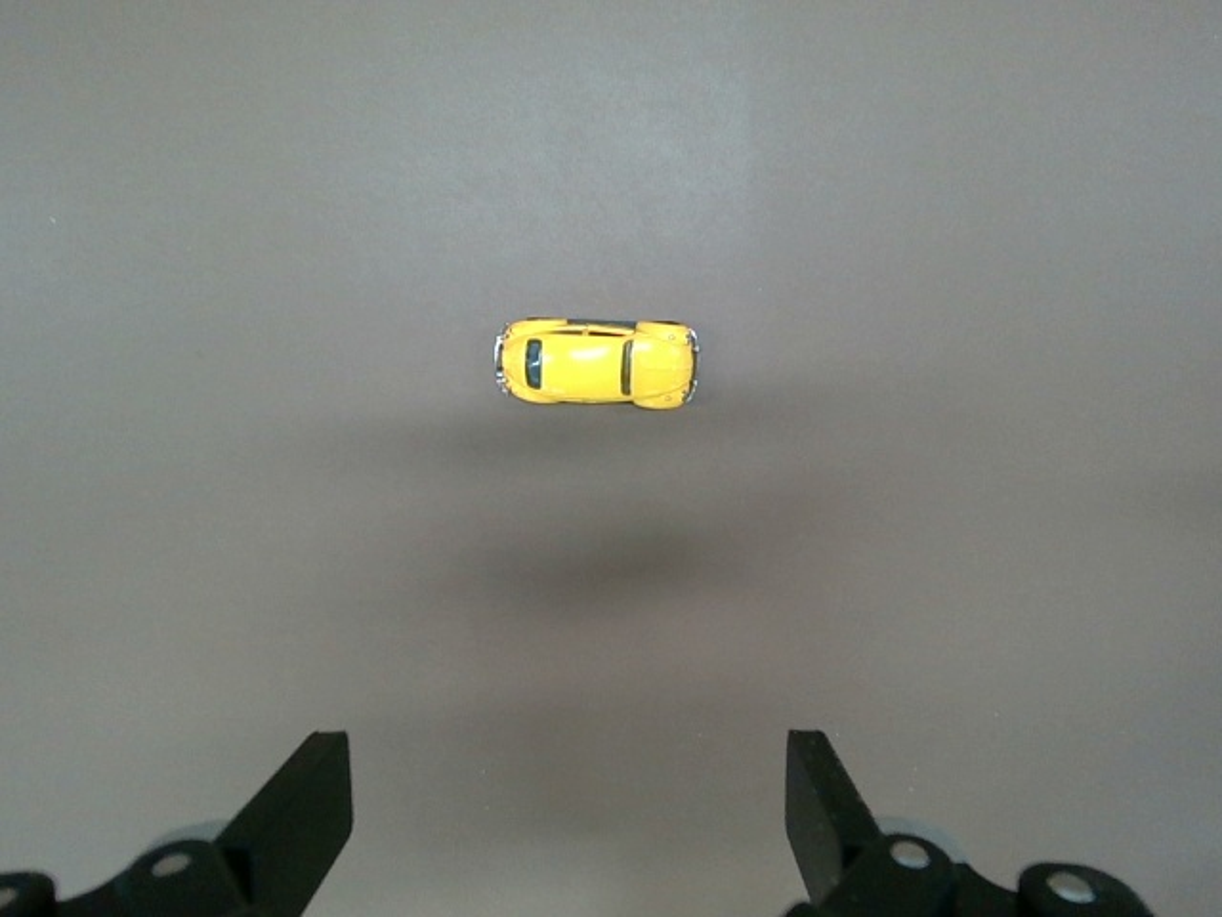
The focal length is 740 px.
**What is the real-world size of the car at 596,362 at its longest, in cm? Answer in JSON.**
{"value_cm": 10.8}

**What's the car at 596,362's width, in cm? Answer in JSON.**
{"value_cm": 4.2}

